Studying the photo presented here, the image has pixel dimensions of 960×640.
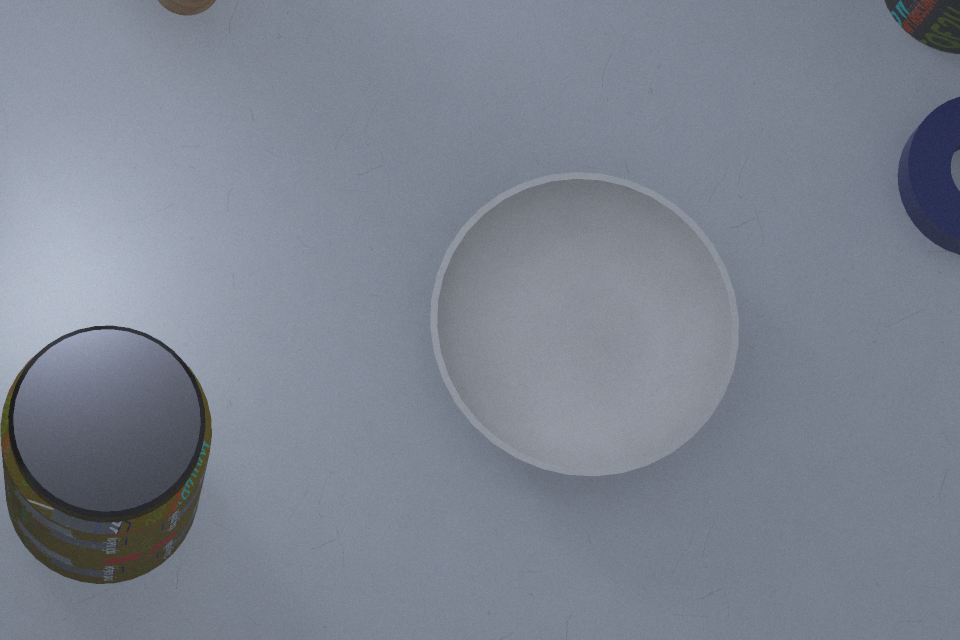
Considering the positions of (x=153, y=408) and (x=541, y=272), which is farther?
(x=541, y=272)

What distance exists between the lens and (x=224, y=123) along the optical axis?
143.9cm

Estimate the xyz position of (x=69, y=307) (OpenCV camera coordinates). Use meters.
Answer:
(-0.177, -0.005, 1.411)

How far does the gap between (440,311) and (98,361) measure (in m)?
0.198

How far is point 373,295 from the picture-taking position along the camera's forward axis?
142.9 cm

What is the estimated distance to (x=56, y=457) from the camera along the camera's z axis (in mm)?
1245

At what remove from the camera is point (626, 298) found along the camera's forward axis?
1.439 metres

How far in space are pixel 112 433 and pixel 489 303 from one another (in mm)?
235

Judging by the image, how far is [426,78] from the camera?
4.775ft

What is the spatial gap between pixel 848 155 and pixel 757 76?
0.178 feet

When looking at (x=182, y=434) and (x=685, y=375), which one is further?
(x=685, y=375)

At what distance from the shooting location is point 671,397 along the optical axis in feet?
4.670

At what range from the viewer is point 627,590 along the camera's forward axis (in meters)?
1.412

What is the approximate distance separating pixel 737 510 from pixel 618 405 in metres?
0.069

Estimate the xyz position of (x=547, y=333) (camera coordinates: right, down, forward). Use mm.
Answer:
(29, 6, 1431)

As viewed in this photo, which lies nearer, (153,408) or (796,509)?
(153,408)

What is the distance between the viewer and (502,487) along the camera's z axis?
4.646ft

